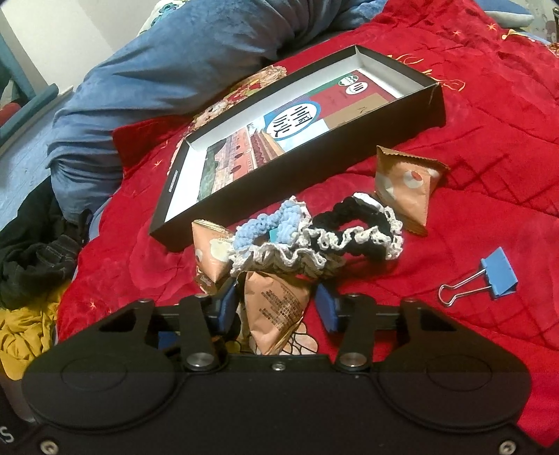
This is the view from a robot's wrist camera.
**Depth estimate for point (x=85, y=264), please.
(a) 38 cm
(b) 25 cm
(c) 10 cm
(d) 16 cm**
(a)

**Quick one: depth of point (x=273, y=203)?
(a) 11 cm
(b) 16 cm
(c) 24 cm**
(c)

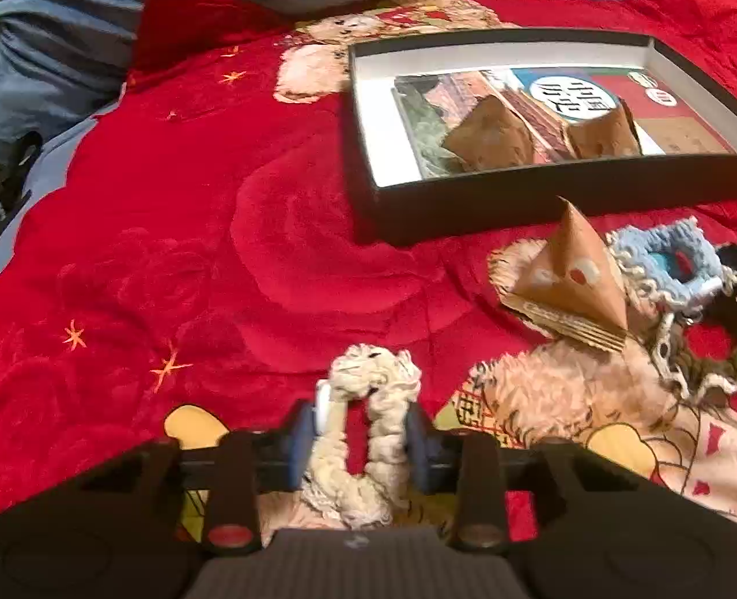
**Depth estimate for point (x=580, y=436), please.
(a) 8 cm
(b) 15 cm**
(b)

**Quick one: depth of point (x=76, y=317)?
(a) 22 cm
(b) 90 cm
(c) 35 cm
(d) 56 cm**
(a)

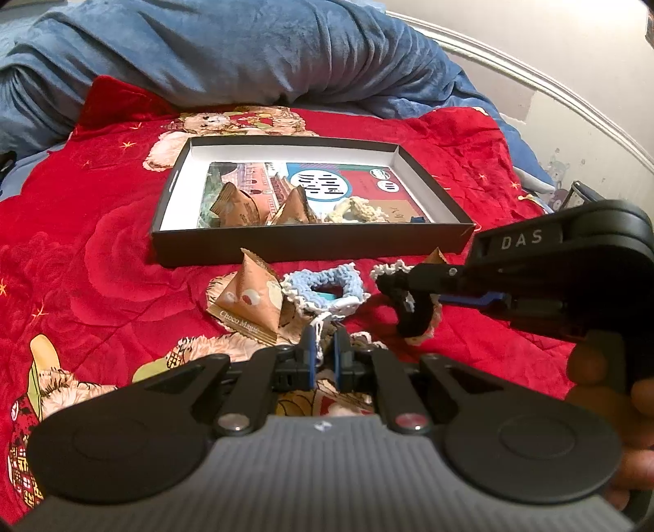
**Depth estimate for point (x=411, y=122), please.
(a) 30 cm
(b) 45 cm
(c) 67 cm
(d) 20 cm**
(c)

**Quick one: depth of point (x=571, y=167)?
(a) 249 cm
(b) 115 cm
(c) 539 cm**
(b)

